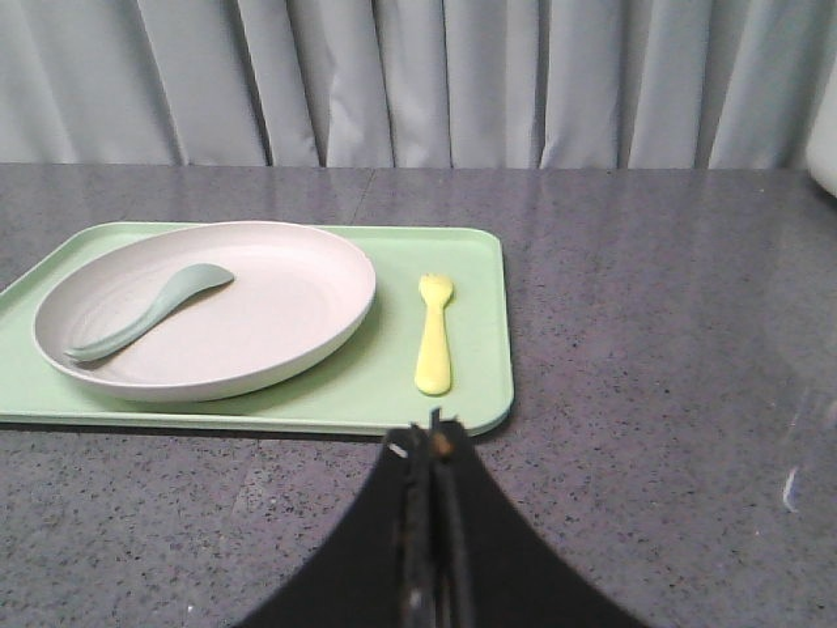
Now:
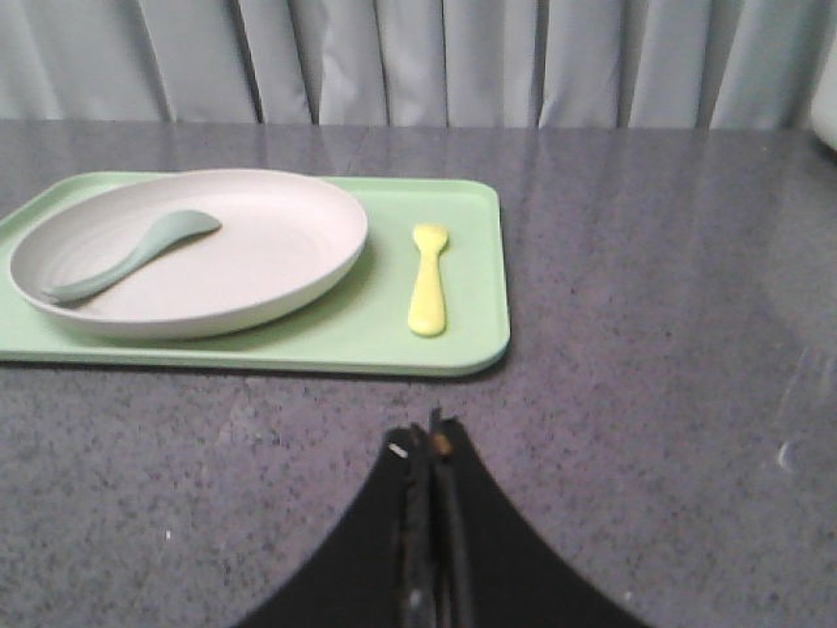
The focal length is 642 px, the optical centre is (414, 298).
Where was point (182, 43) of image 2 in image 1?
[193, 90]
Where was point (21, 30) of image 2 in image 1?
[37, 78]
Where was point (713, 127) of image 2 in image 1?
[711, 168]
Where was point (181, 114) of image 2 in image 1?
[192, 157]
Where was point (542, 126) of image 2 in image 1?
[543, 167]
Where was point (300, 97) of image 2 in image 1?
[308, 140]
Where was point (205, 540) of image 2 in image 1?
[225, 613]
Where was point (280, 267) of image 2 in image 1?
[291, 322]
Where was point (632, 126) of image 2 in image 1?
[631, 167]
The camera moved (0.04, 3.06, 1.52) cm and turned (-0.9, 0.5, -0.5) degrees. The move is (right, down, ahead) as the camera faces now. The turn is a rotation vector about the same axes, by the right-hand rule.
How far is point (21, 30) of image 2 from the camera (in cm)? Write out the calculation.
Match in image 1: (37, 78)
Lens distortion: small
Without the rotation = (37, 78) rotated by (0.9, -0.5, 0.5) degrees = (29, 62)
Parallax in y = 62 - 30 = 32 px
Pixels from centre = 62 - 298 = -236 px
Depth = (focal length * move down - pixels from centre * move ahead) / parallax = (642 * 3.06 - (-236) * 1.52) / 32 = (1964.52 - (-358.72)) / 32 = 2323.24 / 32 = 72.6 cm
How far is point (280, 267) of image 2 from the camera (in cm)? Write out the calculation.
Match in image 1: (291, 322)
Lens distortion: small
Without the rotation = (291, 322) rotated by (0.9, -0.5, 0.5) degrees = (285, 311)
Parallax in y = 311 - 267 = 44 px
Pixels from centre = 311 - 298 = 13 px
Depth = (focal length * move down - pixels from centre * move ahead) / parallax = (642 * 3.06 - 13 * 1.52) / 44 = (1964.52 - 19.76) / 44 = 1944.76 / 44 = 44.2 cm
